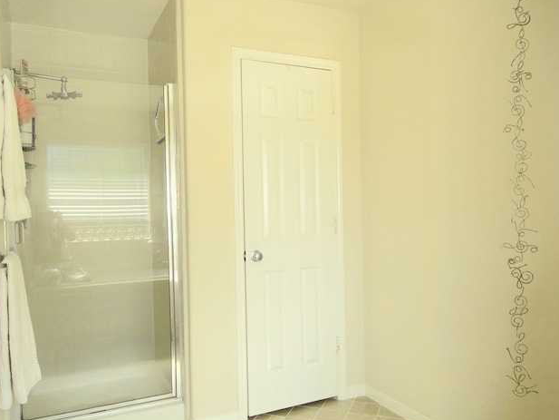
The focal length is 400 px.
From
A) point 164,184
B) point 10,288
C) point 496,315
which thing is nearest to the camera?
point 10,288

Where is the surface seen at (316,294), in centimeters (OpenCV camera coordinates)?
(25, 57, 272)

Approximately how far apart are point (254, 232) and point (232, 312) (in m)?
0.51

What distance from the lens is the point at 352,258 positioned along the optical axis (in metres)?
2.84

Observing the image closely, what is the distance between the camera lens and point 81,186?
3059mm

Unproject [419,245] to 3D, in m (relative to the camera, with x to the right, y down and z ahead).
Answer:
(0.84, 0.21, 2.40)

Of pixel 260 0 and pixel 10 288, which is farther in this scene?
pixel 260 0

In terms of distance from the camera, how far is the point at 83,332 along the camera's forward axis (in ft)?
9.96

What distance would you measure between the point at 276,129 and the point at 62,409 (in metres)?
2.15

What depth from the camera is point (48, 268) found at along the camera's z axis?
296 cm

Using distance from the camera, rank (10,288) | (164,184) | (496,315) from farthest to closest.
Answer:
(164,184)
(496,315)
(10,288)

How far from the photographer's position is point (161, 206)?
2.85 metres

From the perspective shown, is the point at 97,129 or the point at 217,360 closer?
the point at 217,360

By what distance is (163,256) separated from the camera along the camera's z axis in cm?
281

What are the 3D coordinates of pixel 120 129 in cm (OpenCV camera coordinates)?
(-125, -63, 316)

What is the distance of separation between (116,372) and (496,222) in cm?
274

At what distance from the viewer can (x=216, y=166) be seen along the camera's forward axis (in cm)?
243

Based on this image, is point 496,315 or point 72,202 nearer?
point 496,315

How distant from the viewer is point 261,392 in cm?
253

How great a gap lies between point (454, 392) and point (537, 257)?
2.92 feet

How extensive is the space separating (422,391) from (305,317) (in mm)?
822

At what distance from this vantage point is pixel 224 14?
96.5 inches

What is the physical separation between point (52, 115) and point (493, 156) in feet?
9.84
